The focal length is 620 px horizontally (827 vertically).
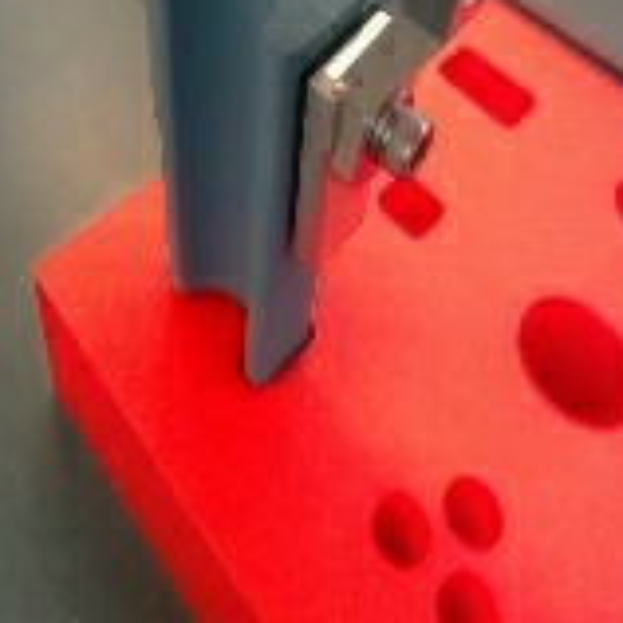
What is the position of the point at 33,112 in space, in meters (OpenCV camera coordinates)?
(-0.133, -0.072, 0.278)

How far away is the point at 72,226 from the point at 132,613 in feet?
0.410

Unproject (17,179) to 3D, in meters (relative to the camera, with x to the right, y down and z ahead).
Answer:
(-0.130, -0.044, 0.257)

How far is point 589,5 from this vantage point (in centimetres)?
6.6

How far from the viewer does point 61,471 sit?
20.1 centimetres

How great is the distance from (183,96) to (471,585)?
11.5cm

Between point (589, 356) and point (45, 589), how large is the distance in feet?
0.606

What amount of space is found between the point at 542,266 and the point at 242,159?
4.76 inches

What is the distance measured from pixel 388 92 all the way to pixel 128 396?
95 millimetres

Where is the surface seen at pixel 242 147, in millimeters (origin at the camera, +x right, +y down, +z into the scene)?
(-16, -29, 143)

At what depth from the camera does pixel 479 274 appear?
0.211m

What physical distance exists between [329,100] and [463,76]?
0.566ft

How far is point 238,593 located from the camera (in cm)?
15.0

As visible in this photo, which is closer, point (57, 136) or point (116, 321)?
point (116, 321)

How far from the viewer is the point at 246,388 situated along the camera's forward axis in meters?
0.173

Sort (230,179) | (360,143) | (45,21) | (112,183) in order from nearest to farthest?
1. (360,143)
2. (230,179)
3. (112,183)
4. (45,21)

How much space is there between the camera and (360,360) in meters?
0.185

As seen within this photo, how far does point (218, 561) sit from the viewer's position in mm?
152

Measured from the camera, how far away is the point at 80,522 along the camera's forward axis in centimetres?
19.5

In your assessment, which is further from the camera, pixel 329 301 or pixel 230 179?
pixel 329 301

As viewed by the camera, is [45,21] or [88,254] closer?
[88,254]

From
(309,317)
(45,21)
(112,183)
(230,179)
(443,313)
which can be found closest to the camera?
(230,179)

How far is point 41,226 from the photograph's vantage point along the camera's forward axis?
0.247 meters
